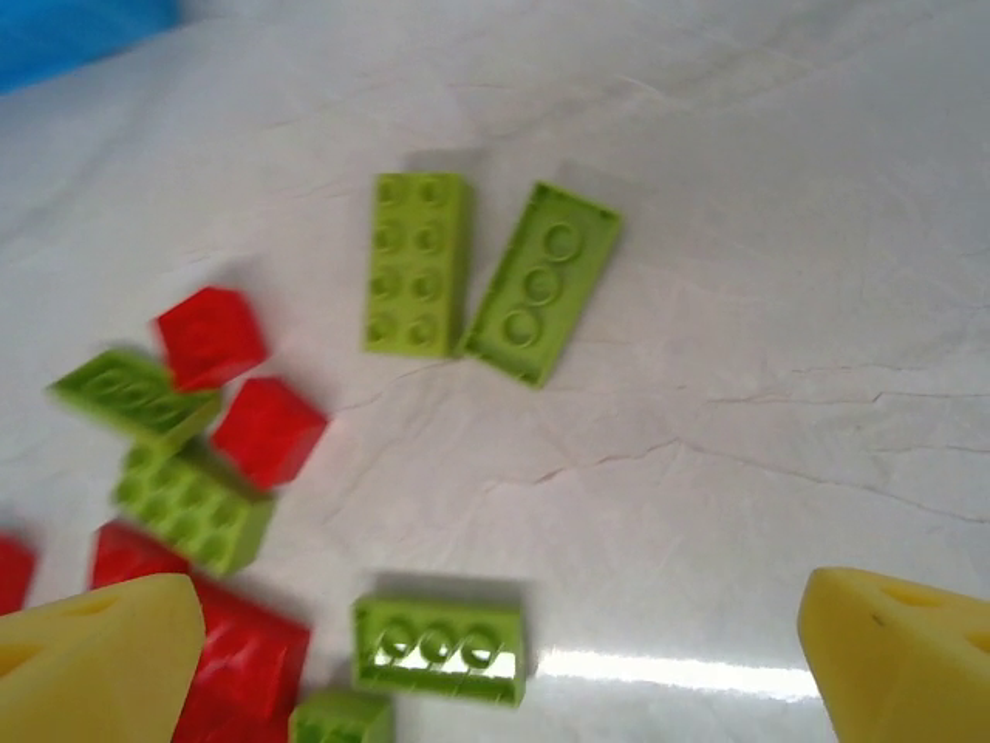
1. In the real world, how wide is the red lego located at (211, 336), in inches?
approximately 1.4 in
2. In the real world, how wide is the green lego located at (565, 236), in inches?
approximately 1.3 in
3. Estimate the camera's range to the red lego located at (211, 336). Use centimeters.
approximately 23.2 cm
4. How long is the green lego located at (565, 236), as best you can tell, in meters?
approximately 0.063 m
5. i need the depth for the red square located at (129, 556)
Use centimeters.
approximately 25.4 cm
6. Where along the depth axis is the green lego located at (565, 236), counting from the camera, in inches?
approximately 8.0 in
